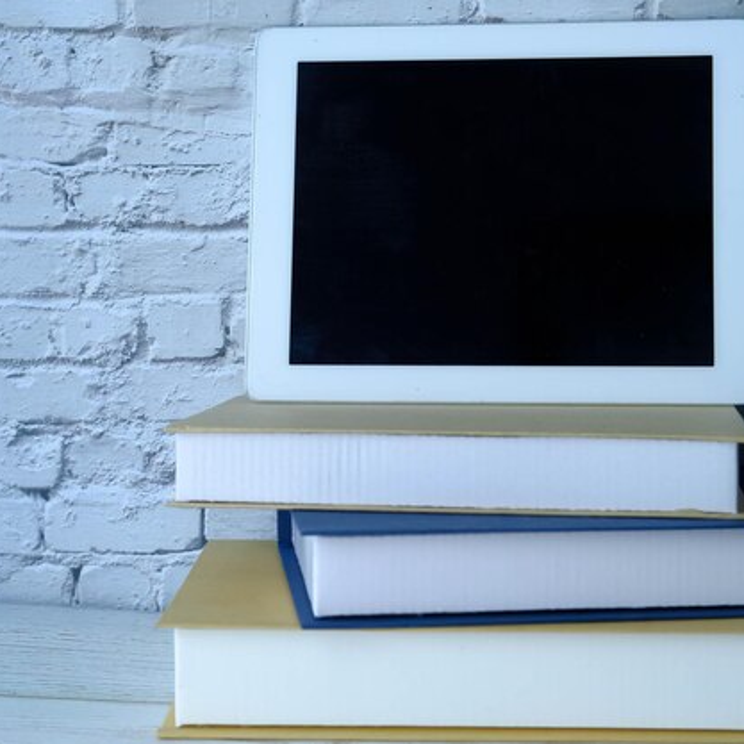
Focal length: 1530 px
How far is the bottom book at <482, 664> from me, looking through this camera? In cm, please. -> 62.2 centimeters
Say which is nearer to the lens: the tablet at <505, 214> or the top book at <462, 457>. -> the top book
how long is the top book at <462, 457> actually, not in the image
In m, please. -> 0.229 meters
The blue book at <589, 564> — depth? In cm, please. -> 62.3 centimeters
